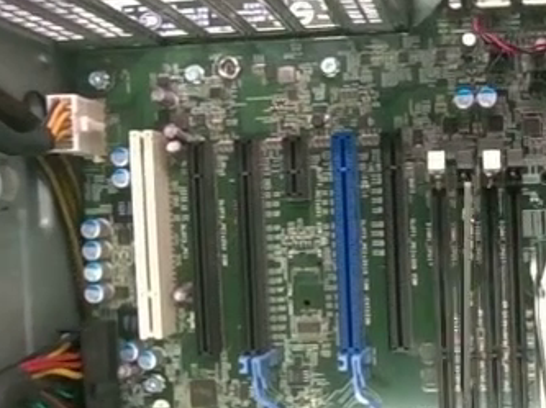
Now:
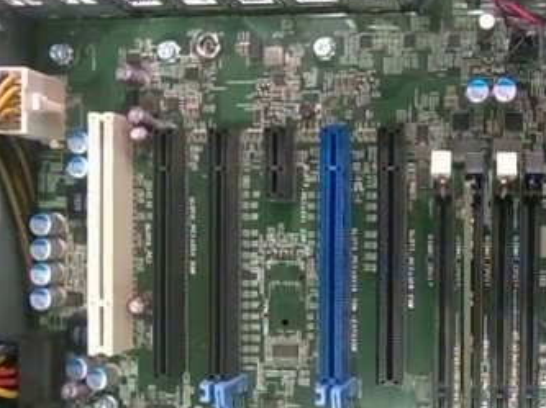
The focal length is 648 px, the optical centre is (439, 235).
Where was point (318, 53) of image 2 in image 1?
[325, 71]
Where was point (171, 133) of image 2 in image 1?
[202, 145]
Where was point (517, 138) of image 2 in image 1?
[499, 137]
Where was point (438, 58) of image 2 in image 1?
[428, 71]
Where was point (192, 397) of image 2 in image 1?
[230, 372]
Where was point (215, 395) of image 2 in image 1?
[252, 367]
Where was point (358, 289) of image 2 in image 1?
[368, 271]
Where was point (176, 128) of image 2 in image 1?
[205, 140]
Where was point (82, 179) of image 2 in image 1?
[125, 188]
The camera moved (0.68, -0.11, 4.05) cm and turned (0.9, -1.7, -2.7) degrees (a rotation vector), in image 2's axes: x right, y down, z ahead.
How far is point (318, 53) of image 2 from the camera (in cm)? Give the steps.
In image 1: (325, 71)
Lens distortion: small
Corrected for the turn = (325, 71) rotated by (-0.9, 1.7, 2.7) degrees = (353, 78)
Shift in x = 353 - 318 = 35 px
Pixels from centre = 353 - 439 = -86 px
Depth = (focal length * move right - pixels from centre * move ahead) / shift = (648 * 0.68 - (-86) * 4.05) / 35 = (440.64 - (-348.3)) / 35 = 788.94 / 35 = 22.5 cm
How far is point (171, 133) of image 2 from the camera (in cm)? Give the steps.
In image 1: (202, 145)
Lens distortion: small
Corrected for the turn = (202, 145) rotated by (-0.9, 1.7, 2.7) degrees = (228, 146)
Shift in x = 228 - 171 = 57 px
Pixels from centre = 228 - 439 = -211 px
Depth = (focal length * move right - pixels from centre * move ahead) / shift = (648 * 0.68 - (-211) * 4.05) / 57 = (440.64 - (-854.55)) / 57 = 1295.19 / 57 = 22.7 cm
